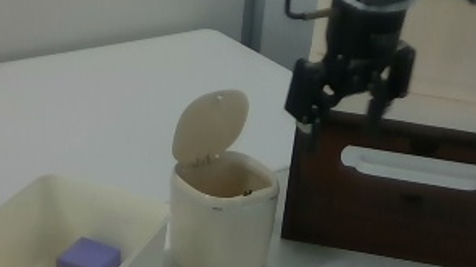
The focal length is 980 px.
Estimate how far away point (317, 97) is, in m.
1.011
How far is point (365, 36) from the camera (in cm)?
95.0
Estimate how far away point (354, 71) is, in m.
0.994
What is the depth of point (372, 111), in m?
1.072
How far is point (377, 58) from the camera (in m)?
0.968
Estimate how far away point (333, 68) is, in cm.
98.3
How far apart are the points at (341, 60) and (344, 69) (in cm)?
1.4
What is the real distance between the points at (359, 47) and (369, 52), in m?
0.011
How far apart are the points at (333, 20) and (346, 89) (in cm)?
7.4
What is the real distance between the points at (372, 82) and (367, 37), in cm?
7.6
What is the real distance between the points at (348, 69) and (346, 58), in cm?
1.5
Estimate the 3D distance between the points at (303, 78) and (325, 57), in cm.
3.5
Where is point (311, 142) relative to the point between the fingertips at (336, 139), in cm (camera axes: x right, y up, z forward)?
-3.1, -0.8, -3.6
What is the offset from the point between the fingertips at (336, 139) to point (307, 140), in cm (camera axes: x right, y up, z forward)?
-3.4, -0.6, -3.4
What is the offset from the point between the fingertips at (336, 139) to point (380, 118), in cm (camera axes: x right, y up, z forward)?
4.7, 2.3, -0.1
